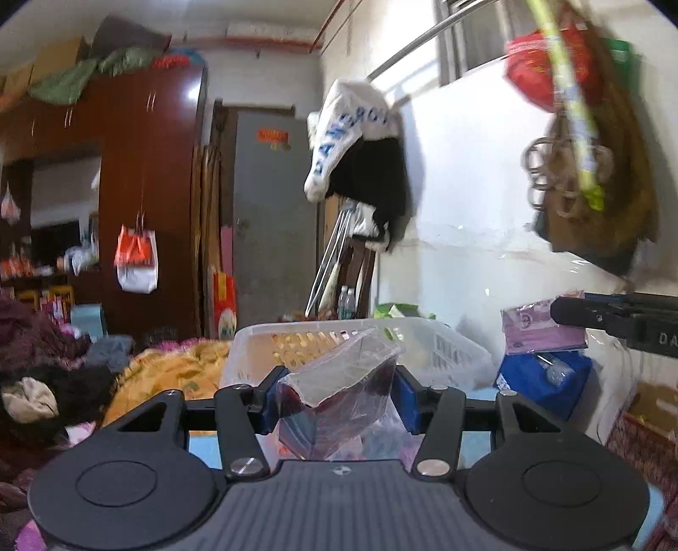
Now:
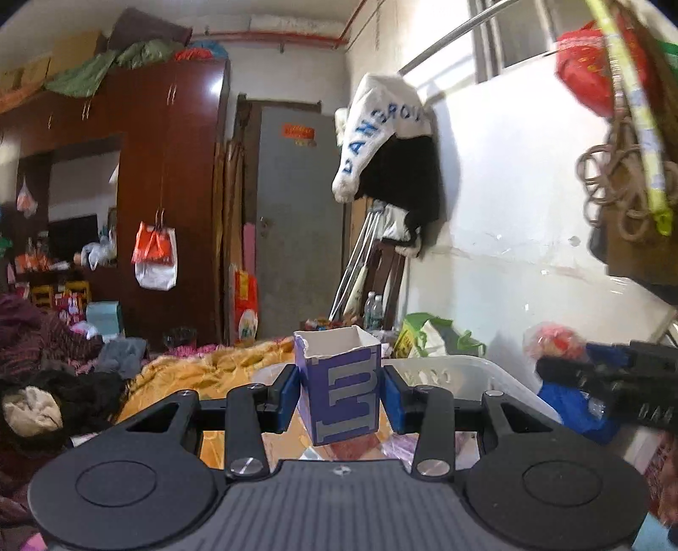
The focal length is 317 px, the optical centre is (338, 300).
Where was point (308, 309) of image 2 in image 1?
[284, 306]
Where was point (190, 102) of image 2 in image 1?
[168, 108]
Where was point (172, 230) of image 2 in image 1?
[152, 233]
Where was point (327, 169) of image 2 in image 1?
[300, 171]
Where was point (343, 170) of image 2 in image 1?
[314, 171]
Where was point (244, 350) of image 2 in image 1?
[225, 343]
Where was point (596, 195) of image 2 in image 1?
[538, 182]
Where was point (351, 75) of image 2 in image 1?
[324, 80]
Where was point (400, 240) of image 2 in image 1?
[369, 235]
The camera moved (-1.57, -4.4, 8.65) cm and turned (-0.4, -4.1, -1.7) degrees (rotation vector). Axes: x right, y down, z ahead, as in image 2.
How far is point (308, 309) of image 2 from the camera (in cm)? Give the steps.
Same point in image 1: (284, 306)
Lens distortion: small
With the camera's turn undone = (284, 306) rotated by (0.4, 4.1, 1.7) degrees = (307, 302)
Parallax in y = 302 - 309 = -7 px, too small to triangulate
Depth by eye ≈ 282.2 cm
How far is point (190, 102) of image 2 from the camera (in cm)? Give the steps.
Same point in image 1: (168, 108)
Lens distortion: too large to triangulate
Depth by eye ≈ 185.7 cm
